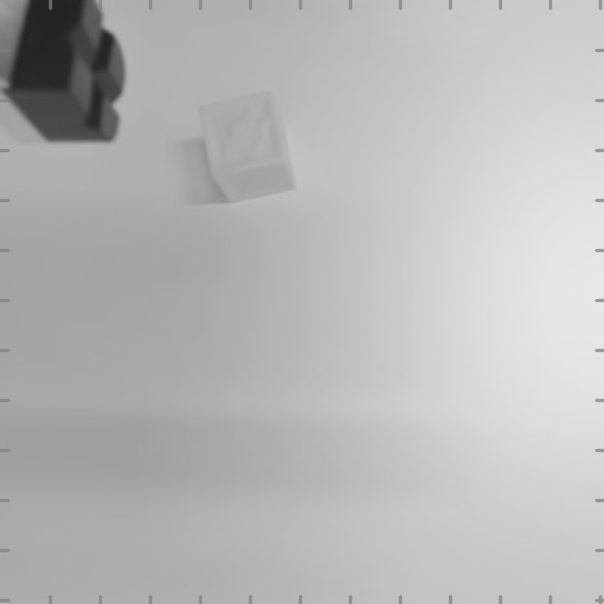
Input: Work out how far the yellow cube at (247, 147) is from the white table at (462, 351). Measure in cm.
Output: 21.3
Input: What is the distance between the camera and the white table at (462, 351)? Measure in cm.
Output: 46.8
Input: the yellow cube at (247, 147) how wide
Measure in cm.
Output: 5.7
